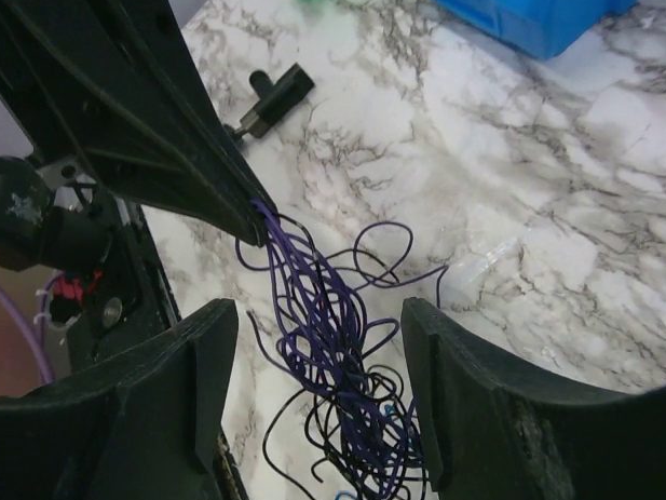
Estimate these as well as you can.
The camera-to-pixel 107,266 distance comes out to 45 cm.
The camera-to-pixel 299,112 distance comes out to 39 cm.
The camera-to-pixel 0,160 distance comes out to 36 cm.
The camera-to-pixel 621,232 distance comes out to 23 cm.
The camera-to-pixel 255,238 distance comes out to 16 cm.
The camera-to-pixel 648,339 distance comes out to 21 cm.
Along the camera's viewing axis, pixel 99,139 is 17 cm out.
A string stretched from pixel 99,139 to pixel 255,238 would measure 7 cm.
